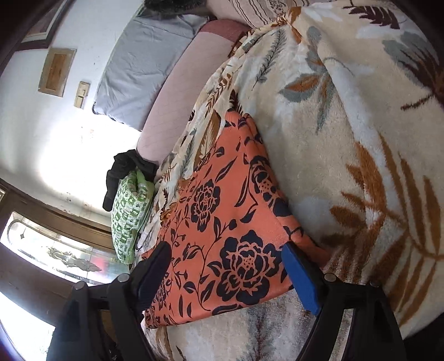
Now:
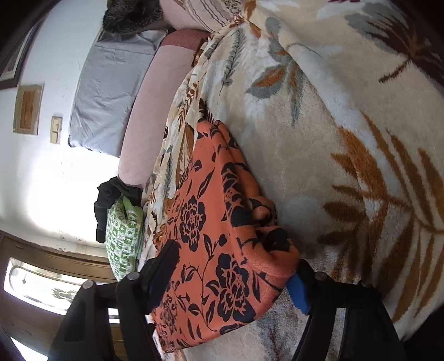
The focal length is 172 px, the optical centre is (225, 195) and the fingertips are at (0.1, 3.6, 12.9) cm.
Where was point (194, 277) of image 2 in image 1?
[197, 256]
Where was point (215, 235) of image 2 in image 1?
[226, 218]
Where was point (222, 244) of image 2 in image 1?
[231, 228]
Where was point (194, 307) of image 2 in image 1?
[190, 285]
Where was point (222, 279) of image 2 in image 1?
[225, 261]
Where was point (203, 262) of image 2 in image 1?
[209, 243]
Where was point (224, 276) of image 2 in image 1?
[229, 258]
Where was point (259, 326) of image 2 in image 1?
[249, 313]
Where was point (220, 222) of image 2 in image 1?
[233, 207]
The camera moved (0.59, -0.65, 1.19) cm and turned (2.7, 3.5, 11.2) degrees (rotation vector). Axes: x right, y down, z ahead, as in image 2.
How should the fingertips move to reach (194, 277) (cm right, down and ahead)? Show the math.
Same point in image 1: (197, 256)
Lens distortion: small
With the camera's turn undone = (197, 256) rotated by (-2.7, -3.5, -11.2) degrees = (199, 271)
Disparity in y = 271 - 277 = -6 px, too small to triangulate
Depth by eye ≈ 18.9 cm
Right of the camera ≈ -3.7 cm
Down from the camera ≈ 9.9 cm
From the fingertips = (right, down, depth) - fingertips = (-3.7, 9.9, 18.9) - (0.1, 3.6, 12.9) = (-3.8, 6.3, 6.0) cm
Between the fingers? no
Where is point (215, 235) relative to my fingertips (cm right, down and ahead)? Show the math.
Same point in image 1: (226, 218)
Lens distortion: small
With the camera's turn undone = (226, 218) rotated by (-2.7, -3.5, -11.2) degrees = (221, 227)
Disparity in y = 227 - 235 = -8 px, too small to triangulate
Depth by eye ≈ 17.3 cm
Right of the camera = (x - centre x) · depth / focal length = (215 - 225) · 17.3 / 172 = -1.0 cm
Down from the camera = (y - centre y) · depth / focal length = (235 - 195) · 17.3 / 172 = 4.0 cm
From the fingertips = (right, down, depth) - fingertips = (-1.0, 4.0, 17.3) - (0.1, 3.6, 12.9) = (-1.1, 0.4, 4.4) cm
Between the fingers? no
